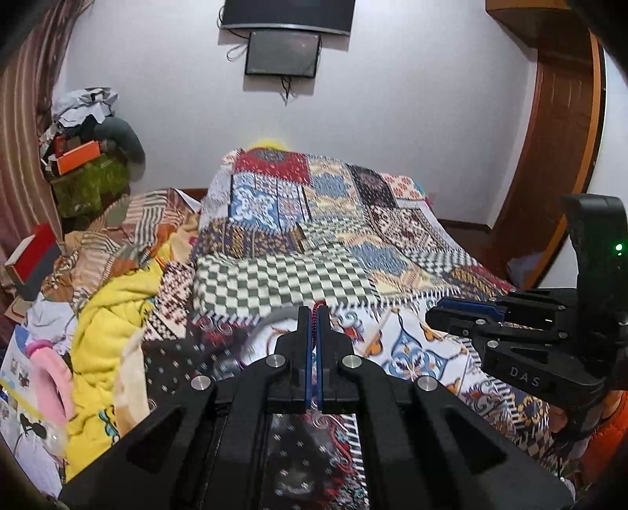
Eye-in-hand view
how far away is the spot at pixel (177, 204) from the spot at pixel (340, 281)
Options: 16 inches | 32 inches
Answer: 32 inches
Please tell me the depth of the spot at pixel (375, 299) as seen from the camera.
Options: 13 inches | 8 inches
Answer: 13 inches
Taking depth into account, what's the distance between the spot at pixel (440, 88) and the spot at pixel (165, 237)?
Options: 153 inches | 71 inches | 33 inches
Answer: 71 inches
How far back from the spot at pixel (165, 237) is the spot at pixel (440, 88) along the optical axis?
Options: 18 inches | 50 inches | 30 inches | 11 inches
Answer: 18 inches
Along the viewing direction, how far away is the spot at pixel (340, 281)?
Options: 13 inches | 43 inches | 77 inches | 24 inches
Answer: 13 inches
